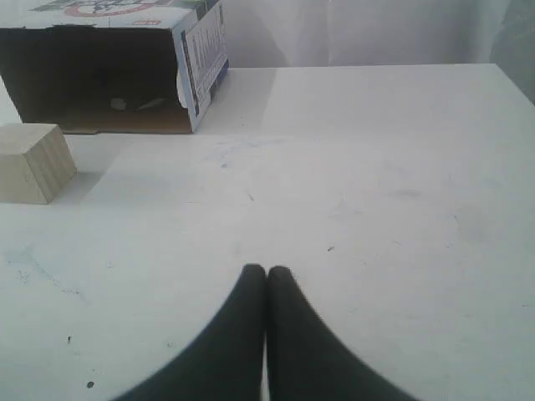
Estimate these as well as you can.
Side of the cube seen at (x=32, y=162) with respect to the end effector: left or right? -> left
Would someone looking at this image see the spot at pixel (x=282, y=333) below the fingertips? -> yes
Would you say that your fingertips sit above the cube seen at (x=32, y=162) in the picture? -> no
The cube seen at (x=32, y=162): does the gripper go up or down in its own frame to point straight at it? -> down
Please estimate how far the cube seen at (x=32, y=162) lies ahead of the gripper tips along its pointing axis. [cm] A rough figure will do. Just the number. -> 28
